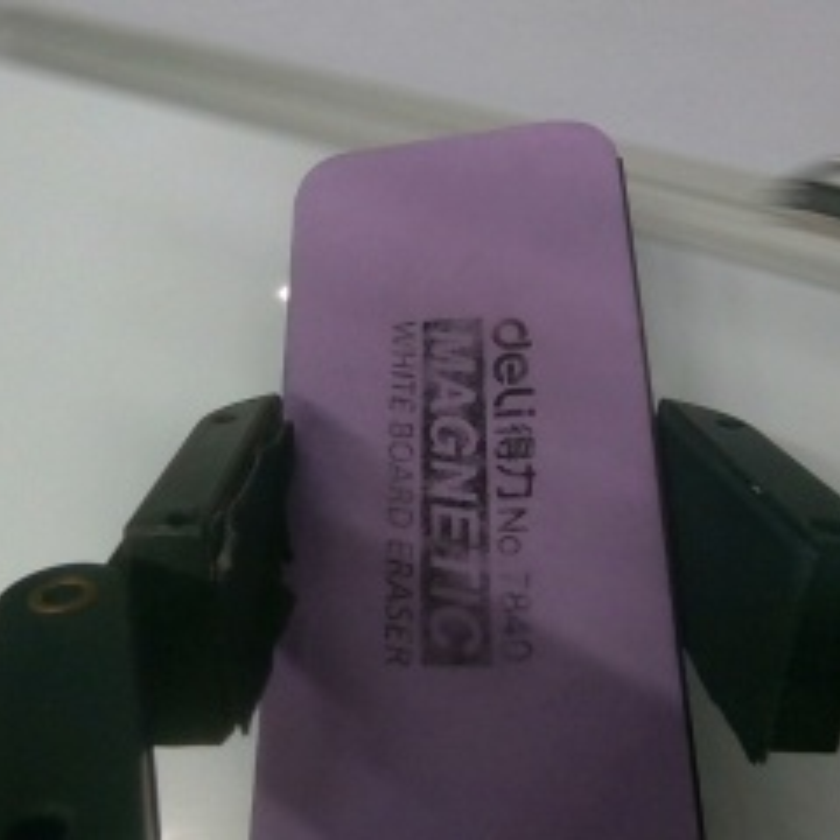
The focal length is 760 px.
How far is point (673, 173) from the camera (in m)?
0.139
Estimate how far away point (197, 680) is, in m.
0.071
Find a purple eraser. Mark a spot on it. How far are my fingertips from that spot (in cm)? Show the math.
Where the fingertips would meet: at (450, 463), depth ≈ 11.2 cm
Purple eraser: at (470, 715), depth ≈ 7.7 cm
Forward = object depth - fingertip depth = 7.7 - 11.2 = -3.5 cm
Right of the fingertips ≈ -0.1 cm
Down from the fingertips ≈ 2.3 cm
Straight-line distance = √(forward² + right² + down²) = √((-3.5)² + (-0.1)² + 2.3²) = 4.2 cm
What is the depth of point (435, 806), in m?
0.075
